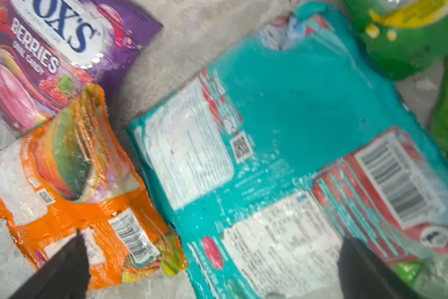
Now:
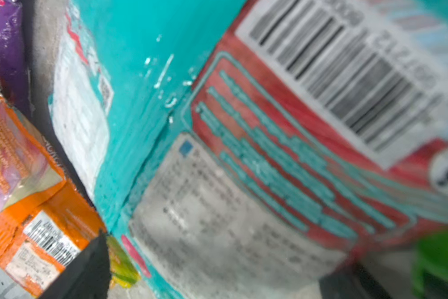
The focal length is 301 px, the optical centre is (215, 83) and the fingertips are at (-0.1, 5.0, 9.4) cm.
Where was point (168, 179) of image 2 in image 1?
[278, 210]
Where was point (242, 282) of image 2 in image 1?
[301, 275]
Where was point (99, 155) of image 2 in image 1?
[214, 182]
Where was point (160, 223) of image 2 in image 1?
[258, 234]
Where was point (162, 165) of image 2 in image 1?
[277, 202]
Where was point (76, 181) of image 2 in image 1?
[150, 189]
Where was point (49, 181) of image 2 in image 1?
[132, 186]
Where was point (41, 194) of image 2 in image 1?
[129, 195]
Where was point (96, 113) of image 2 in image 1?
[221, 157]
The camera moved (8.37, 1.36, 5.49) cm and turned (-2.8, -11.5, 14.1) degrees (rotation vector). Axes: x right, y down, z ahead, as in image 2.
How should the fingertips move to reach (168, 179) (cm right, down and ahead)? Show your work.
Match in image 1: (278, 210)
Lens distortion: small
Corrected for the turn = (278, 210) rotated by (2.8, 11.5, -14.1) degrees = (372, 174)
Shift in x = 372 - 168 = 204 px
Pixels from centre = 372 - 215 = 157 px
Depth = (focal length * move right - pixels from centre * move ahead) / shift = (301 * 8.37 - 157 * 5.49) / 204 = (2519.37 - 861.93) / 204 = 1657.44 / 204 = 8.1 cm
Right of the camera: about -1.3 cm
Down from the camera: about 2.4 cm
From the fingertips = (right, down, depth) - fingertips = (-1.3, 2.4, 8.1) - (-0.1, 5.0, 9.4) = (-1.2, -2.6, -1.3) cm
Would closing now pinch that exact spot? no
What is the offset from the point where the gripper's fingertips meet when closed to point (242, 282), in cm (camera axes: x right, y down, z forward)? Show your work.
Match in image 1: (301, 275)
Lens distortion: small
Corrected for the turn = (301, 275) rotated by (2.8, 11.5, -14.1) degrees = (414, 237)
Shift in x = 414 - 242 = 172 px
Pixels from centre = 414 - 215 = 199 px
Depth = (focal length * move right - pixels from centre * move ahead) / shift = (301 * 8.37 - 199 * 5.49) / 172 = (2519.37 - 1092.51) / 172 = 1426.86 / 172 = 8.3 cm
Right of the camera: about 0.8 cm
Down from the camera: about 5.1 cm
From the fingertips = (right, down, depth) - fingertips = (0.8, 5.1, 8.3) - (-0.1, 5.0, 9.4) = (0.9, 0.1, -1.1) cm
Would closing now pinch that exact spot? yes
